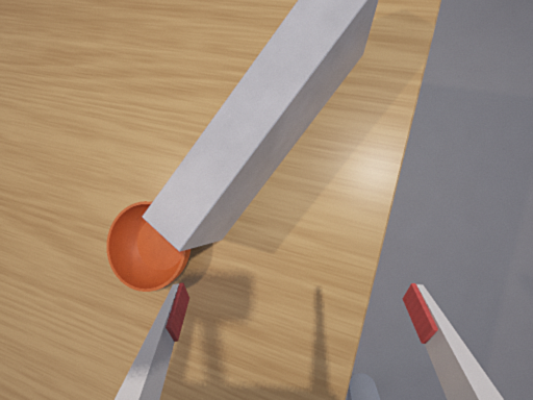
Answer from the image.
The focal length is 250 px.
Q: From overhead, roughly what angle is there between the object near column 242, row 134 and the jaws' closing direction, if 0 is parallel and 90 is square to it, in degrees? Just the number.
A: 51
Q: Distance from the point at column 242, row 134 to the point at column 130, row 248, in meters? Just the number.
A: 0.216
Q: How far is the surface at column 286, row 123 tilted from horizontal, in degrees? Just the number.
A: 90
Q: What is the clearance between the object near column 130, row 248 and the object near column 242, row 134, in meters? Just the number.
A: 0.005
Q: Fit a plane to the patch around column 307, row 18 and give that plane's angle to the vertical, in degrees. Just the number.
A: 90
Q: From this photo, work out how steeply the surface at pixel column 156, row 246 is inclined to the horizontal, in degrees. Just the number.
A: 0
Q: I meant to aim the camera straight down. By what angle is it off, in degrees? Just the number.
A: 12
